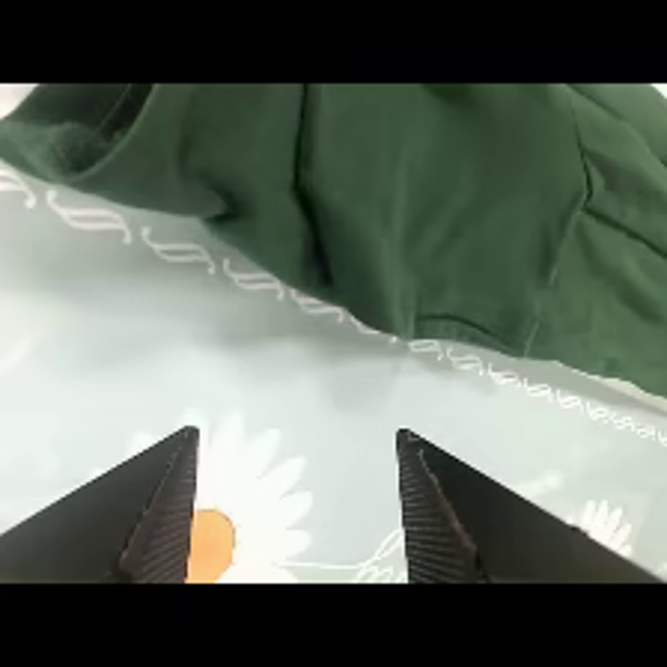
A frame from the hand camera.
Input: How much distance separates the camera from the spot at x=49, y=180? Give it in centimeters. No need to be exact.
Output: approx. 23 cm
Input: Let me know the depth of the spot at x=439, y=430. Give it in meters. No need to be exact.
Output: approx. 0.37 m
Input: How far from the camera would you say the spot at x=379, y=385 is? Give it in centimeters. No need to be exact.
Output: approx. 34 cm
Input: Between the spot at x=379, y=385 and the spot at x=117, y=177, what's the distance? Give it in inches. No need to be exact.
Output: approx. 6 in
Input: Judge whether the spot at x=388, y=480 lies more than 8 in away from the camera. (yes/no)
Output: yes
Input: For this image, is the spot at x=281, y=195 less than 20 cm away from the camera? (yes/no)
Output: no
